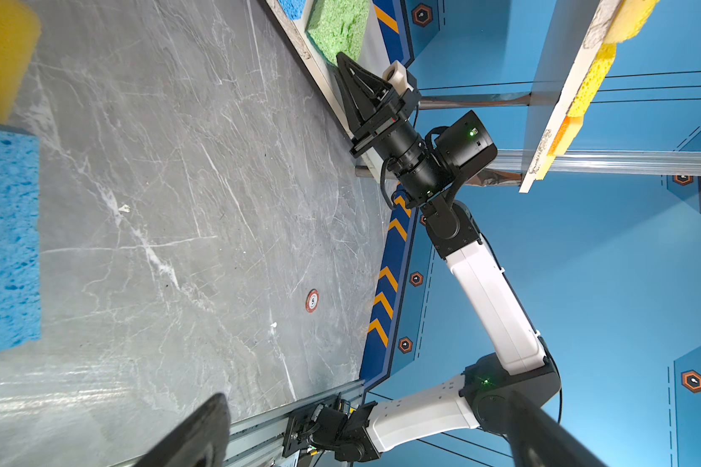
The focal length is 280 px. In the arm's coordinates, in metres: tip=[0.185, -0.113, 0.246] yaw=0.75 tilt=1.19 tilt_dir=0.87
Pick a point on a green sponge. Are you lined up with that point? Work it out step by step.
Green sponge: pixel (337, 23)
Going straight down, the gripper lands at: (33, 290)
Gap right in the picture ≈ 0.298 m
Gap up in the picture ≈ 0.198 m
Picture right, in the arm's axes = (cos(yaw), sin(yaw)) = (cos(0.75), sin(0.75)) = (0.732, 0.682)
Picture up, in the arm's axes = (-sin(yaw), cos(yaw)) = (-0.682, 0.732)
Move = gap right × picture right + gap up × picture up = 0.298 × (0.732, 0.682) + 0.198 × (-0.682, 0.732) = (0.083, 0.348) m
New position = tip + move = (0.185, -0.113) + (0.083, 0.348) = (0.268, 0.235) m
Distance to move = √(0.083² + 0.348²) = 0.358 m
Lined up (within 0.02 m)? 0.358 ≥ 0.02, so no
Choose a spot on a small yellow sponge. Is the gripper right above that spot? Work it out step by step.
Small yellow sponge: pixel (628, 30)
Going straight down, the gripper lands at: (33, 290)
Gap right in the picture ≈ 0.256 m
Gap up in the picture ≈ 0.153 m
Picture right, in the arm's axes = (cos(yaw), sin(yaw)) = (cos(0.75), sin(0.75)) = (0.732, 0.682)
Picture up, in the arm's axes = (-sin(yaw), cos(yaw)) = (-0.682, 0.732)
Move = gap right × picture right + gap up × picture up = 0.256 × (0.732, 0.682) + 0.153 × (-0.682, 0.732) = (0.083, 0.287) m
New position = tip + move = (0.185, -0.113) + (0.083, 0.287) = (0.268, 0.174) m
Distance to move = √(0.083² + 0.287²) = 0.299 m
Lined up (within 0.02 m)? 0.299 ≥ 0.02, so no
